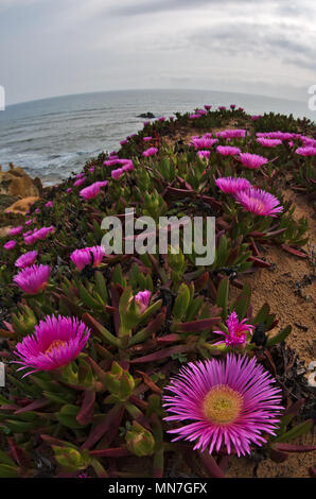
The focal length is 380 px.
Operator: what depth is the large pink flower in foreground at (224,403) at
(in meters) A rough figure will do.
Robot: The camera is 0.29 m from the large pink flower in foreground at (224,403).
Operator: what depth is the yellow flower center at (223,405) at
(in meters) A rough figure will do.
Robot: The camera is 0.29 m from the yellow flower center at (223,405).
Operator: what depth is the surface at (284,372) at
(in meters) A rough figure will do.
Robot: The camera is 0.36 m from the surface at (284,372).
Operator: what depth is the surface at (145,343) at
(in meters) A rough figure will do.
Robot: The camera is 0.37 m from the surface at (145,343).
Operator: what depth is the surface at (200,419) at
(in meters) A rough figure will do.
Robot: The camera is 0.27 m from the surface at (200,419).
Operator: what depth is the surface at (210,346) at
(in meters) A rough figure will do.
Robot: The camera is 0.35 m from the surface at (210,346).
